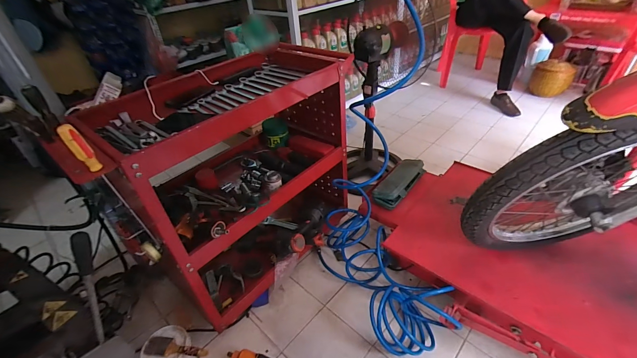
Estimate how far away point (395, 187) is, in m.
1.18
